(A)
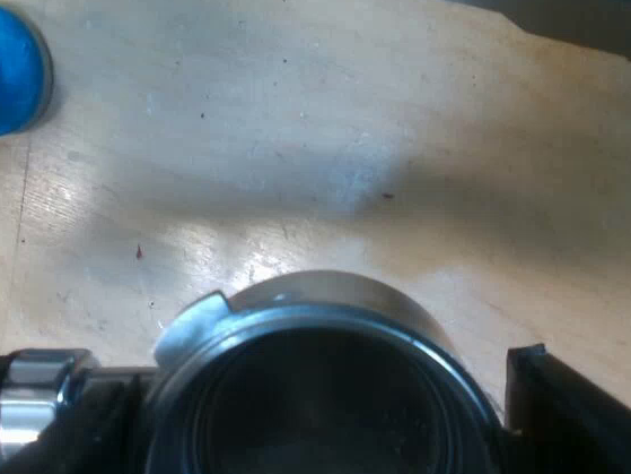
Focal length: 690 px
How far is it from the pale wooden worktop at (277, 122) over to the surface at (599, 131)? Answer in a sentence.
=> Measured in 3D, the distance from the pale wooden worktop at (277, 122) to the surface at (599, 131) is 11.1 centimeters.
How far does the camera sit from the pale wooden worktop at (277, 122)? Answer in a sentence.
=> The range from the camera to the pale wooden worktop at (277, 122) is 25.6 centimeters.
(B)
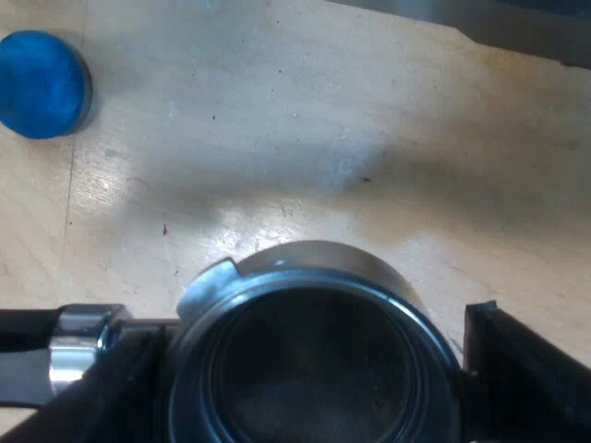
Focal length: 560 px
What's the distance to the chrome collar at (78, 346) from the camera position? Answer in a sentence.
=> The depth of the chrome collar at (78, 346) is 12.9 centimeters.
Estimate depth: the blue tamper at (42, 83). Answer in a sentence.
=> From the viewpoint of this photo, the blue tamper at (42, 83) is 25.2 centimeters away.
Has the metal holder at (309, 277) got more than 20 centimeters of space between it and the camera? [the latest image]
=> No.
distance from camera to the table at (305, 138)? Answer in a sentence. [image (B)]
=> In camera coordinates, the table at (305, 138) has a depth of 25.4 centimeters.
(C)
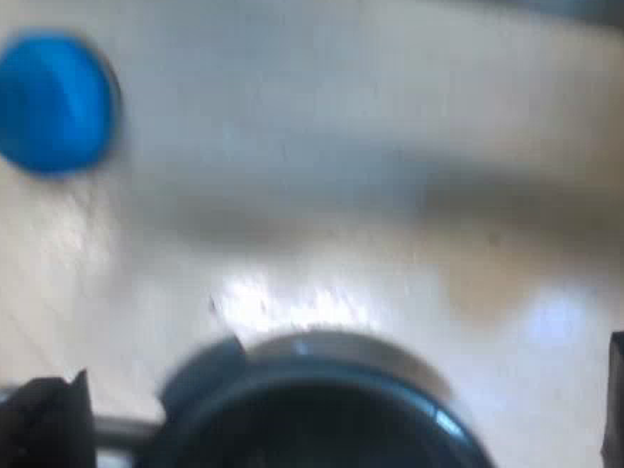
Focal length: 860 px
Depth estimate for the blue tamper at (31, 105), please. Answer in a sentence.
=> Seen from the camera, the blue tamper at (31, 105) lies at a depth of 28.7 centimeters.
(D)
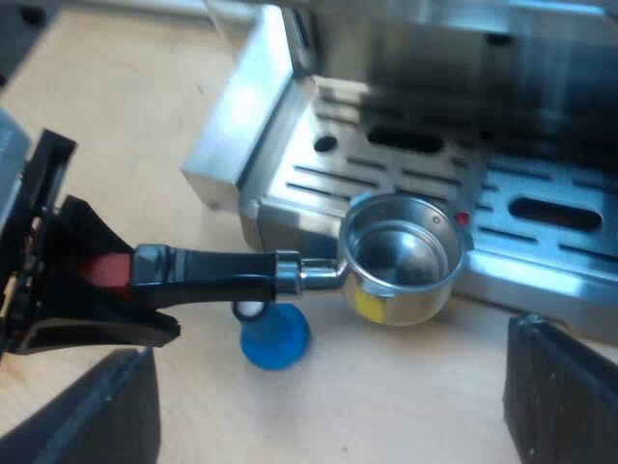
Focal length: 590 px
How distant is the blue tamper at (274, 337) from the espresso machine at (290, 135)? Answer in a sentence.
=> The espresso machine at (290, 135) and the blue tamper at (274, 337) sit about 15.3 centimeters from each other.
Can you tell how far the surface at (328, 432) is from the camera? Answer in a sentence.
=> Looking through the camera, the surface at (328, 432) is about 39.2 centimeters away.
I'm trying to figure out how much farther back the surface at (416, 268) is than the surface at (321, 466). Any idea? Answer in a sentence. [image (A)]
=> The range offset of the surface at (416, 268) beyond the surface at (321, 466) is 12.6 centimeters.
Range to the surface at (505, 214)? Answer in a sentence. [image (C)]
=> In camera coordinates, the surface at (505, 214) has a depth of 27.7 centimeters.
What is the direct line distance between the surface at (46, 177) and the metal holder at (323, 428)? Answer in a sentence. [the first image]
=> Between the surface at (46, 177) and the metal holder at (323, 428), the distance is 19.8 centimeters.
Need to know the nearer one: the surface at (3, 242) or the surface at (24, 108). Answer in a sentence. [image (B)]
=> Of the surface at (3, 242) and the surface at (24, 108), the shallower in depth is the surface at (24, 108).
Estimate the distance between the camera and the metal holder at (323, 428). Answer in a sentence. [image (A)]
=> The image puts the metal holder at (323, 428) at a depth of 12.7 centimeters.
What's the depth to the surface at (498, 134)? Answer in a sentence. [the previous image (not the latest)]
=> The distance from the camera to the surface at (498, 134) comes out to 27.5 centimeters.
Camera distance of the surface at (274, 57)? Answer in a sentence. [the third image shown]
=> Relative to the camera, the surface at (274, 57) sits at a depth of 29.4 centimeters.
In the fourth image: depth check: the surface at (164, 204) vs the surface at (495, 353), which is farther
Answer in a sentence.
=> From the camera's viewpoint, the farther of the surface at (164, 204) and the surface at (495, 353) is the surface at (164, 204).
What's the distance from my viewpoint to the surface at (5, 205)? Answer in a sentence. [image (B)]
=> The scene depth at the surface at (5, 205) is 29.7 centimeters.
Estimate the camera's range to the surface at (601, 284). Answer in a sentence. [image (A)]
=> The z-distance from the camera to the surface at (601, 284) is 24.1 centimeters.
